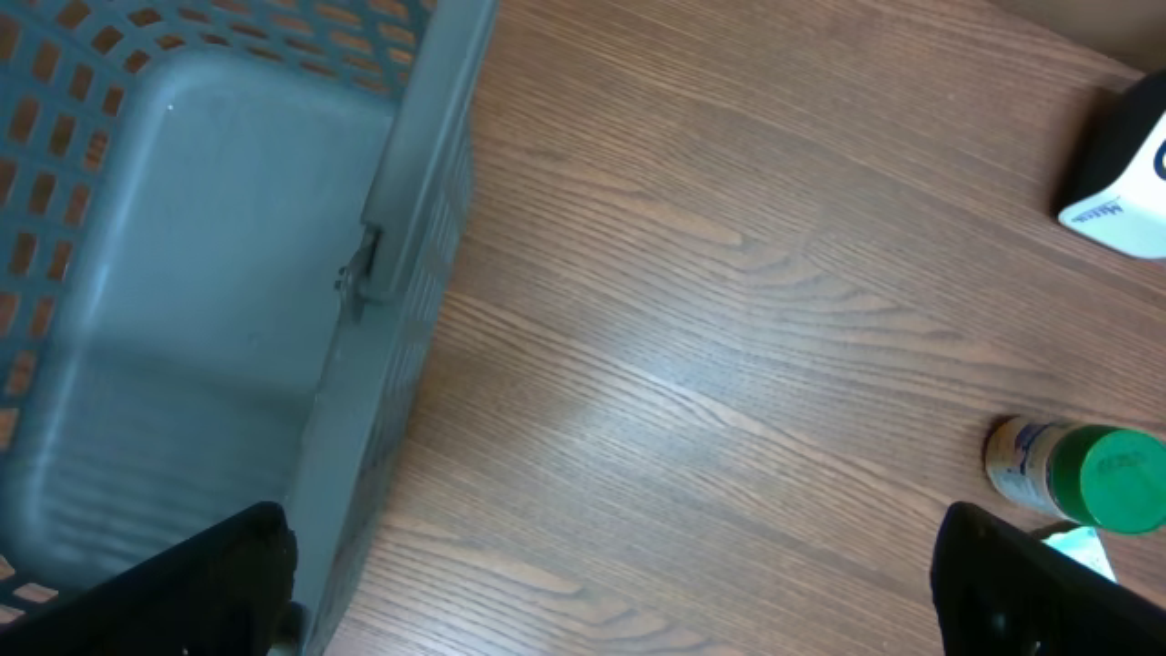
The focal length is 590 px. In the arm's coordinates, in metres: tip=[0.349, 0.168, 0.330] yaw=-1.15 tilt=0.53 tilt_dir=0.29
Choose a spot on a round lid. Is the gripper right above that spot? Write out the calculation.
Round lid: pixel (1112, 463)
Spot straight below the gripper: (550, 406)
Error right in the picture ≈ 0.350 m
Error up in the picture ≈ -0.031 m
Picture right, in the arm's axes = (cos(yaw), sin(yaw)) = (cos(-1.15), sin(-1.15)) = (0.408, -0.913)
Picture up, in the arm's axes = (-sin(yaw), cos(yaw)) = (0.913, 0.408)
Move = error right × picture right + error up × picture up = 0.350 × (0.408, -0.913) + (-0.031) × (0.913, 0.408) = (0.114, -0.332) m
New position = tip + move = (0.349, 0.168) + (0.114, -0.332) = (0.463, -0.164) m
Distance to move = √(0.114² + (-0.332)²) = 0.351 m
Lined up (within 0.02 m)? 0.351 ≥ 0.02, so no
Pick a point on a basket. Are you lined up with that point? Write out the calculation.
Basket: pixel (237, 166)
Spot straight below the gripper: (550, 406)
Error right in the picture ≈ -0.217 m
Error up in the picture ≈ 0.165 m
Picture right, in the arm's axes = (cos(yaw), sin(yaw)) = (cos(-1.15), sin(-1.15)) = (0.408, -0.913)
Picture up, in the arm's axes = (-sin(yaw), cos(yaw)) = (0.913, 0.408)
Move = error right × picture right + error up × picture up = -0.217 × (0.408, -0.913) + 0.165 × (0.913, 0.408) = (0.062, 0.265) m
New position = tip + move = (0.349, 0.168) + (0.062, 0.265) = (0.411, 0.433) m
Distance to move = √(0.062² + 0.265²) = 0.272 m
Lined up (within 0.02 m)? 0.272 ≥ 0.02, so no
